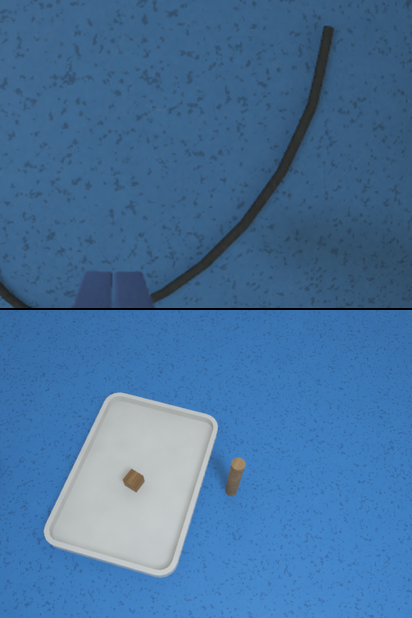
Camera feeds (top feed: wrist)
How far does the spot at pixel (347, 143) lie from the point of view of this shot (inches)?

9.9 in.

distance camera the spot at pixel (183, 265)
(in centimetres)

24.7 cm.

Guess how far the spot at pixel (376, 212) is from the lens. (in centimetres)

26.8 cm.

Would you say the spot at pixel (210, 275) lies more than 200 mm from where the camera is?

Yes.

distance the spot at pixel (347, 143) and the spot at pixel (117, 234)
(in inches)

5.6 in.

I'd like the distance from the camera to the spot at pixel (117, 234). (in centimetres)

23.4 cm.

